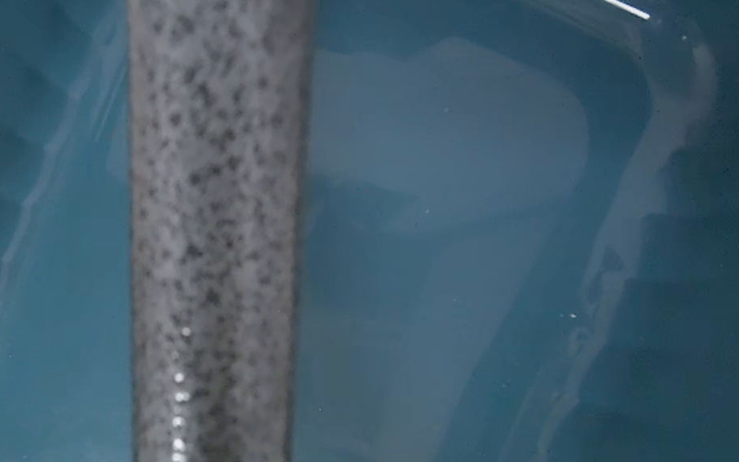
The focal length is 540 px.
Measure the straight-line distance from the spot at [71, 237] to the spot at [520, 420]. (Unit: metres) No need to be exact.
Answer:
Roughly 0.18 metres
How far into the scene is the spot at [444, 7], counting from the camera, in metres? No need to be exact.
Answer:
Roughly 0.22 metres
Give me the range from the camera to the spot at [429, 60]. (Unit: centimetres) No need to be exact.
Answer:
Roughly 22 centimetres
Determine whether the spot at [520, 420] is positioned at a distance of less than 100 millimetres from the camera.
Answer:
No
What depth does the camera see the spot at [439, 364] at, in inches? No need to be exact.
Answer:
Roughly 9 inches
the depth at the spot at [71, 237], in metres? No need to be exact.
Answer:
Roughly 0.19 metres
